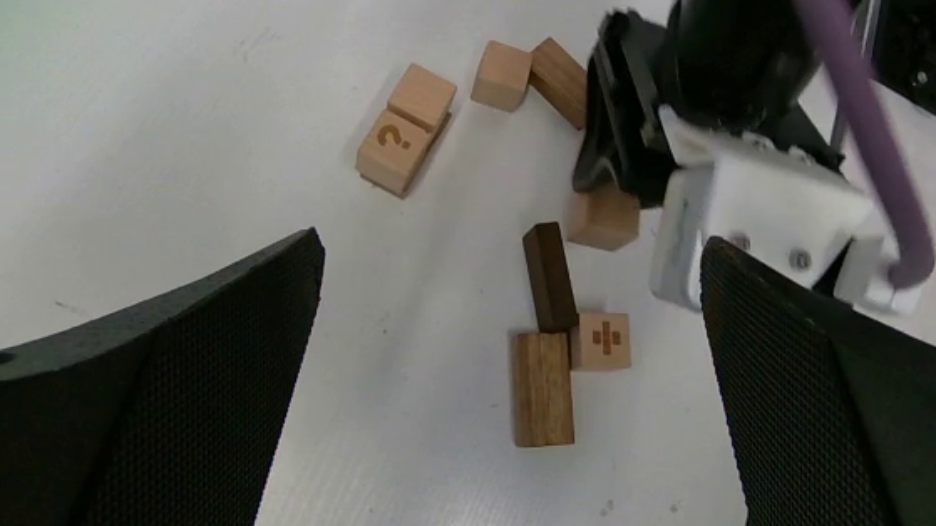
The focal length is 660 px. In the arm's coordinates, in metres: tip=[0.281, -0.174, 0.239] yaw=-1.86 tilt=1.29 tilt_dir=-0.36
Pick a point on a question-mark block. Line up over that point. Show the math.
Question-mark block: at (397, 149)
Spot straight below the gripper: (414, 361)
Error right in the image ~ -0.023 m
Error up in the image ~ 0.104 m
Image right, in the arm's axes = (cos(yaw), sin(yaw)) = (cos(-1.86), sin(-1.86)) = (-0.285, -0.958)
Image up, in the arm's axes = (-sin(yaw), cos(yaw)) = (0.958, -0.285)
Move = error right * image right + error up * image up = -0.023 * (-0.285, -0.958) + 0.104 * (0.958, -0.285) = (0.106, -0.008) m
Goal = tip + move = (0.281, -0.174) + (0.106, -0.008) = (0.387, -0.182) m
Length of the move = sqrt(0.106**2 + (-0.008)**2) = 0.106 m
Lined up already (within 0.02 m)? 0.106 >= 0.02, so no
